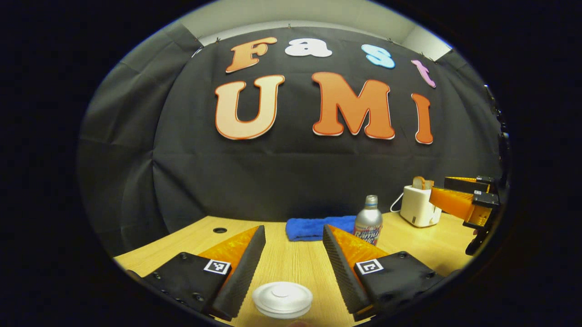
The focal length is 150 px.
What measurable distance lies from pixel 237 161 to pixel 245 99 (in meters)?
0.293

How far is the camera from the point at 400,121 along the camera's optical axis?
1.592 feet

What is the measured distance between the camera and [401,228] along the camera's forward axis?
38.0 cm

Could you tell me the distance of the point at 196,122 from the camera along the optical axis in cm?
52.3

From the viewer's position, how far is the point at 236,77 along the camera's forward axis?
0.512m

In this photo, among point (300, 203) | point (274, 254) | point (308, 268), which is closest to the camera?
point (308, 268)

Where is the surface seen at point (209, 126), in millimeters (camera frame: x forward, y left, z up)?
(531, 348, 196)

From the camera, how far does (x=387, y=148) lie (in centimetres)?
50.7

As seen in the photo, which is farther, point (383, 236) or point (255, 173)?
point (255, 173)

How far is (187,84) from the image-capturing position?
47.5 centimetres

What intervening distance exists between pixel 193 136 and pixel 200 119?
9.0 centimetres

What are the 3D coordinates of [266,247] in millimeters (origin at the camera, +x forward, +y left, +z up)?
(371, 74, -276)

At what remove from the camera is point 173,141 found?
499 mm

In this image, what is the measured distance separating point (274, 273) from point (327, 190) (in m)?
0.397

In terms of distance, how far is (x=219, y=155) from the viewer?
544 mm

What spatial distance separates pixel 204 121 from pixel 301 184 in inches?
20.53

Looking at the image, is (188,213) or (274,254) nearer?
(274,254)

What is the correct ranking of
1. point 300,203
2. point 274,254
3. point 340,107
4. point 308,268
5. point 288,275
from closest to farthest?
point 288,275 → point 308,268 → point 274,254 → point 340,107 → point 300,203

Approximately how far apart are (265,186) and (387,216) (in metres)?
0.571

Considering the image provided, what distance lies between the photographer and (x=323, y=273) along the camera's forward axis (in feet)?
0.785

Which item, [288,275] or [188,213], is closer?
[288,275]

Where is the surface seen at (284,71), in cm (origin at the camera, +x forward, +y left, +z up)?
(50.7, 3.0, 47.2)

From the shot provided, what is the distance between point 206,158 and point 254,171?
8.84 inches
